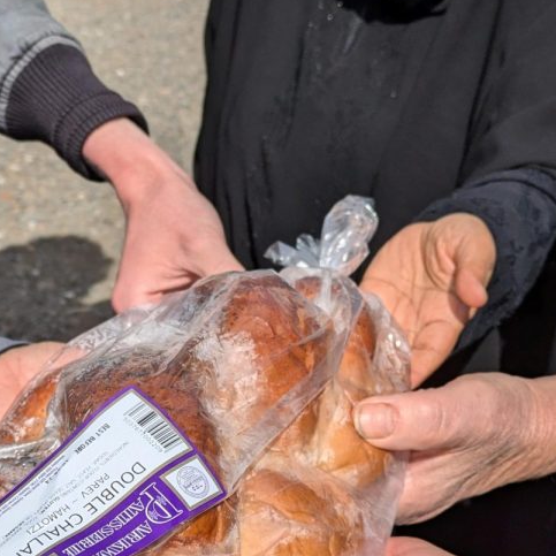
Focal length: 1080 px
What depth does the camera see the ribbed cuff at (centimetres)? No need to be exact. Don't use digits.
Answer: Seventy-two centimetres.
